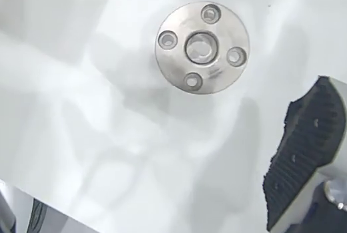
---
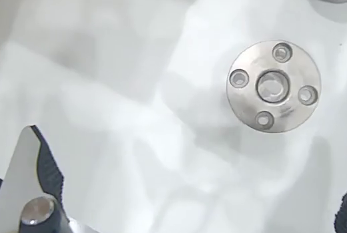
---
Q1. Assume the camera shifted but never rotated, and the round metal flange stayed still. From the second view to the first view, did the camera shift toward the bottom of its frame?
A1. Yes

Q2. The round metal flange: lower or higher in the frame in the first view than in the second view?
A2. Higher

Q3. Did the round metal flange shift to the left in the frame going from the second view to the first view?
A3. Yes

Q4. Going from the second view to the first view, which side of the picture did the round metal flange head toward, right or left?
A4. Left

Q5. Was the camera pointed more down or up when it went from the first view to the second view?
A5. Up

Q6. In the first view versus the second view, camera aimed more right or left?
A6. Right

